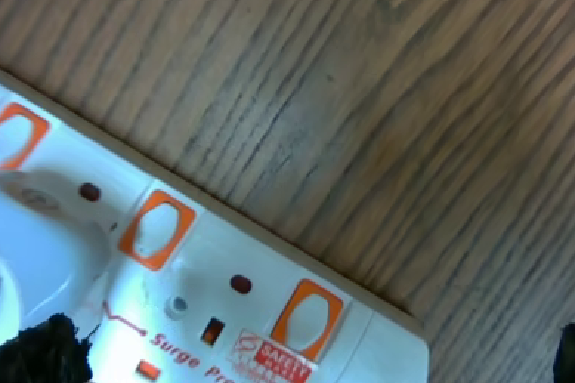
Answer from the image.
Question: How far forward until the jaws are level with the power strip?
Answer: 37 mm

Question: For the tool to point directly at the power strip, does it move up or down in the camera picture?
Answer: down

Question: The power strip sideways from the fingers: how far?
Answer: left by 22 mm

